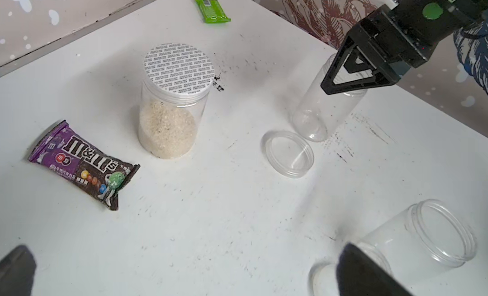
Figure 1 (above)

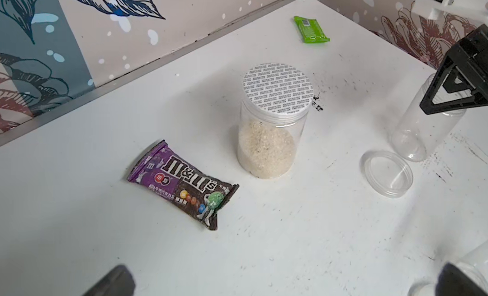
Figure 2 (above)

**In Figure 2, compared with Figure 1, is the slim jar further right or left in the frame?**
Right

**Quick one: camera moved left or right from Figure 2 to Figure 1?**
Right

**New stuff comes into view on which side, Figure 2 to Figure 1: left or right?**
Right

